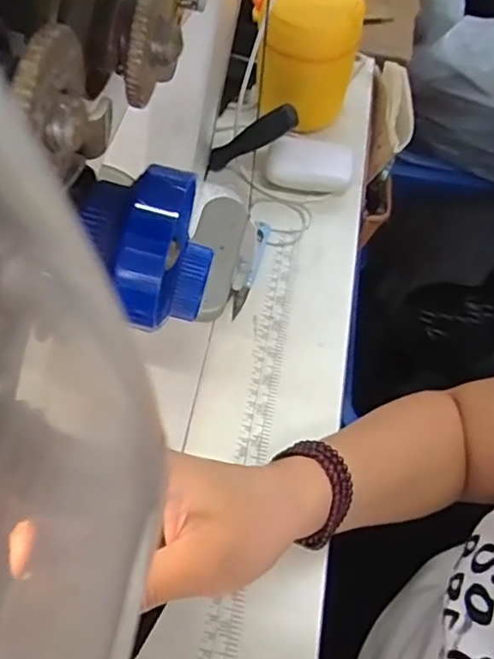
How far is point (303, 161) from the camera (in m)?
0.550
